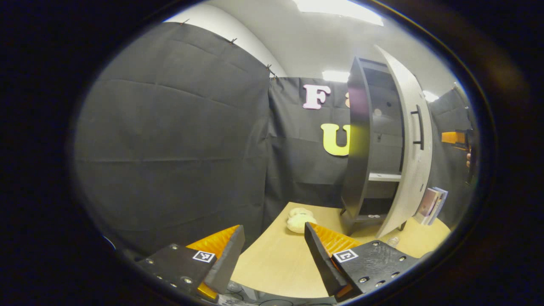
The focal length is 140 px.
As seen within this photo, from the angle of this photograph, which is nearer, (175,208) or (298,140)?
(175,208)

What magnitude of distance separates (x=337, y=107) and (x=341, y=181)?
94.4cm

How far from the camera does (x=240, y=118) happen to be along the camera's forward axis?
1.064 meters

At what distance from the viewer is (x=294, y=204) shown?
3.389ft

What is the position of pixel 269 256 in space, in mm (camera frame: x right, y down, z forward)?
(-6, 454, 385)

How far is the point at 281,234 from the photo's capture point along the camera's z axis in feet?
1.849

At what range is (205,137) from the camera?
77.2 cm

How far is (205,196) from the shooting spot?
0.734 m

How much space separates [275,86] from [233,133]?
1044 mm

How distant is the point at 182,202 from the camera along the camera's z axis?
59.6 centimetres

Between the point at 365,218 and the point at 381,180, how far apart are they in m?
0.219

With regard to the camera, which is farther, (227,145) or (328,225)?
(227,145)

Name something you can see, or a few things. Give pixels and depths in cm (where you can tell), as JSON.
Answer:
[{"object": "shelf", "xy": [384, 177], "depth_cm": 45.7}, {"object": "pale wooden table", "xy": [276, 267]}, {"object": "cabinet", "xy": [361, 140], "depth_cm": 59.3}]

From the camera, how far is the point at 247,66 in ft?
3.848

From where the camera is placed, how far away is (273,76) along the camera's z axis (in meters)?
1.803

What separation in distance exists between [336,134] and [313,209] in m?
0.884

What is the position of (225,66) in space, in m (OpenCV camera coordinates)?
(-0.390, -0.847, 0.894)

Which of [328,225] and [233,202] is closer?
[328,225]
